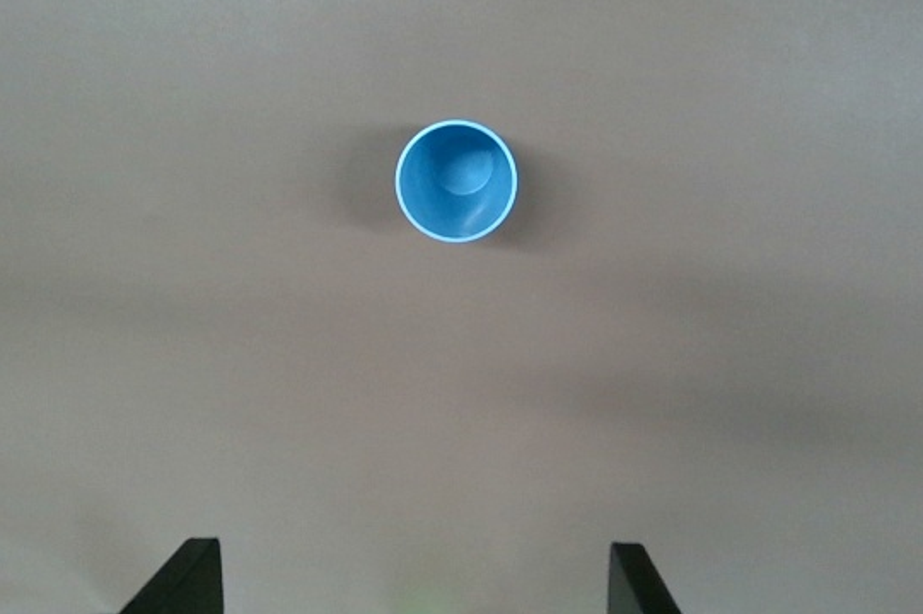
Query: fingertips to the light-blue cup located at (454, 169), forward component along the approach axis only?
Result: 375 millimetres
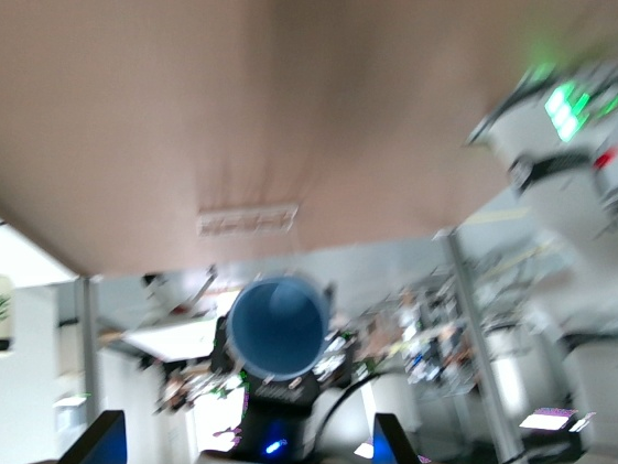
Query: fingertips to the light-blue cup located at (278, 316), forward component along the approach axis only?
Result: 199 millimetres
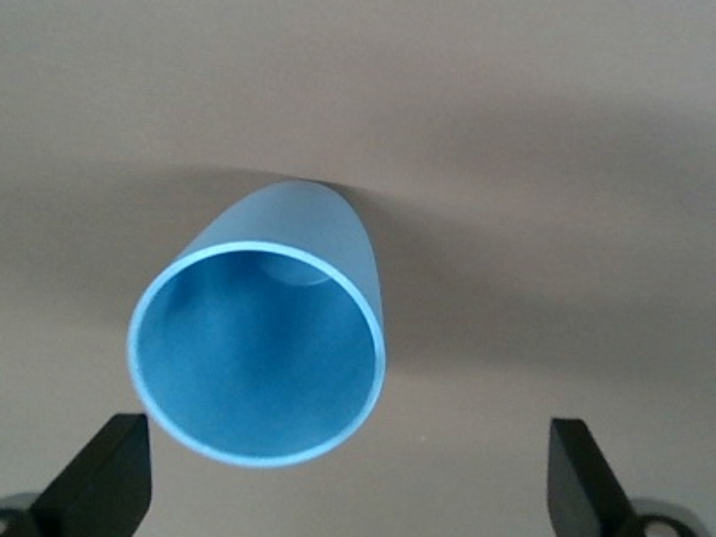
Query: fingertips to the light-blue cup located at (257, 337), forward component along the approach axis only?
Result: 112 millimetres
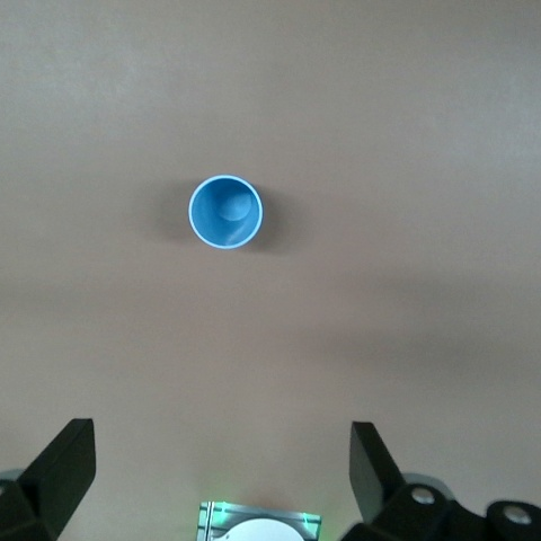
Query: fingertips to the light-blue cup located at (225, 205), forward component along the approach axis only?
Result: 414 millimetres
